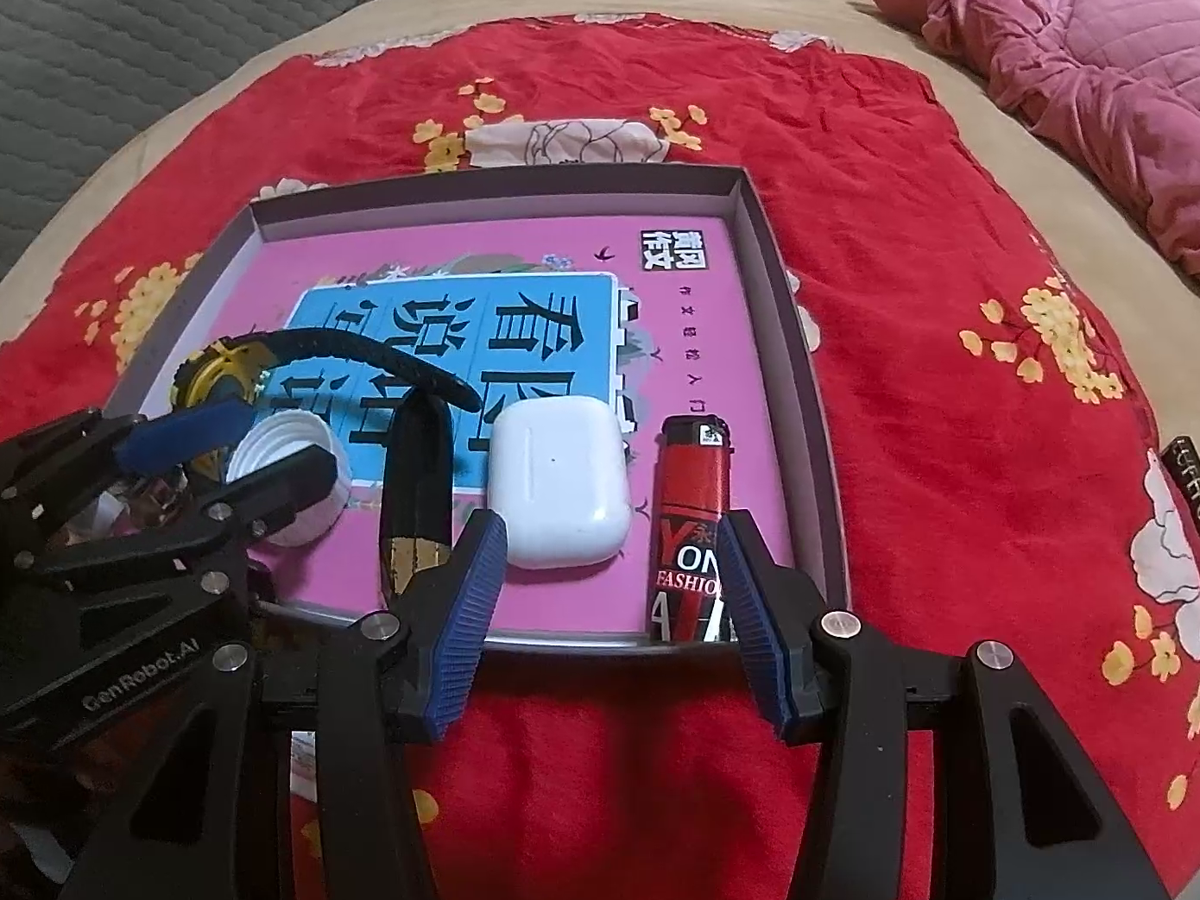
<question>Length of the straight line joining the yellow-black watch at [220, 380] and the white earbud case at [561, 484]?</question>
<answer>14.4 centimeters</answer>
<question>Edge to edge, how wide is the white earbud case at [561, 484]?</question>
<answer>4.3 centimeters</answer>
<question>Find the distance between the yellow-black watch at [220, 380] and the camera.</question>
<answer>16.9 centimeters</answer>
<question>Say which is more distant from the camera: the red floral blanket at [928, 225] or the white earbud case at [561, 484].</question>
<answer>The red floral blanket</answer>
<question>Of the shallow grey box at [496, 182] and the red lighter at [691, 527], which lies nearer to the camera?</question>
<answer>The red lighter</answer>
